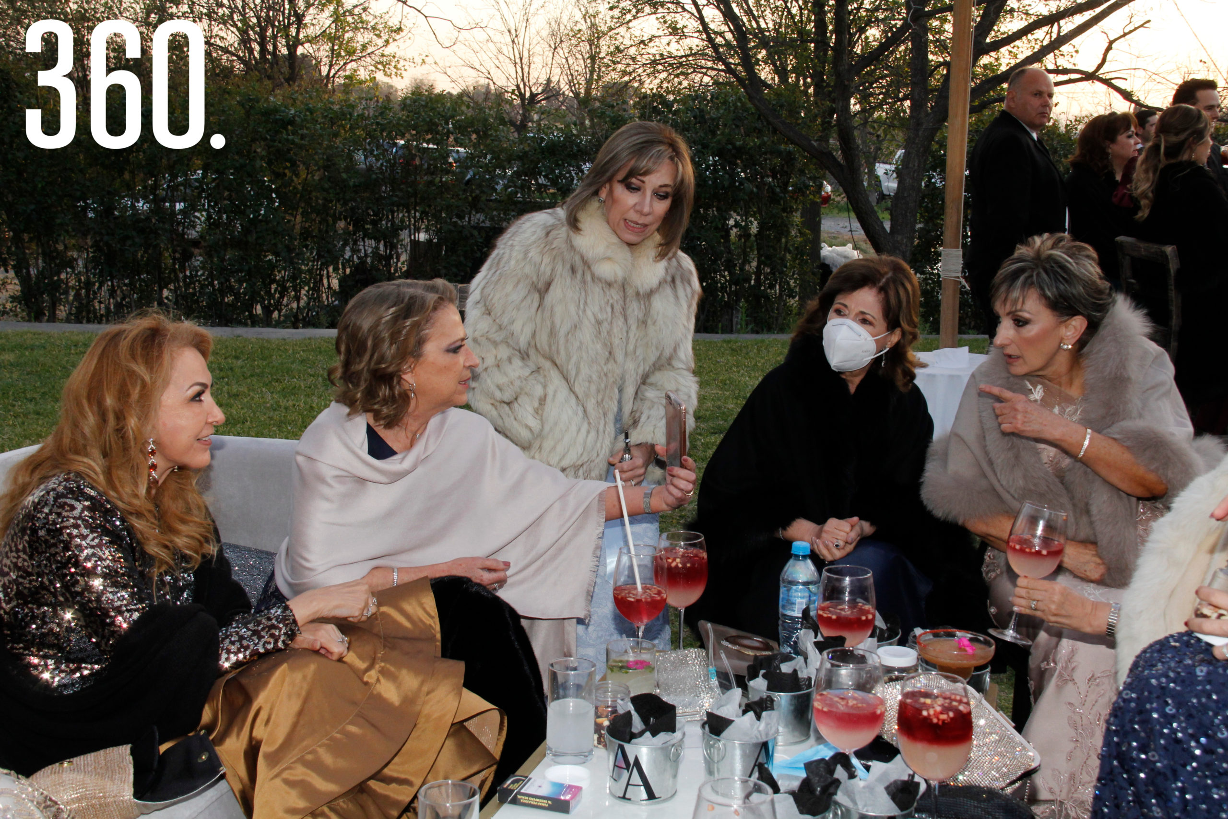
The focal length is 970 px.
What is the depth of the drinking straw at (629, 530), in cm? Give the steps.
Opposite edges: (616, 467), (640, 591)
Real size ≈ 28.8 cm
Size in the image = √((640 - 616)² + (591 - 467)²) = 126 px
Distance from the camera = focal length × real size / size in the image = 970 × 28.8 / 126 = 221.7 cm
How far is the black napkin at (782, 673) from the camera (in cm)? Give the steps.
Opposite edges: (746, 679), (812, 679)
Real size ≈ 13.4 cm
Size in the image = 812 - 746 = 66 px
Distance from the camera = focal length × real size / size in the image = 970 × 13.4 / 66 = 196.9 cm
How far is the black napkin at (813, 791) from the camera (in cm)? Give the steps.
Opposite edges: (828, 760), (803, 814)
Real size ≈ 10.2 cm
Size in the image = √((828 - 803)² + (814 - 760)²) = 60 px
Distance from the camera = focal length × real size / size in the image = 970 × 10.2 / 60 = 164.9 cm
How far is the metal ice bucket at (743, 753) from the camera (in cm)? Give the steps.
Opposite edges: (702, 750), (774, 750)
Real size ≈ 13.0 cm
Size in the image = 774 - 702 = 72 px
Distance from the camera = focal length × real size / size in the image = 970 × 13.0 / 72 = 175.1 cm
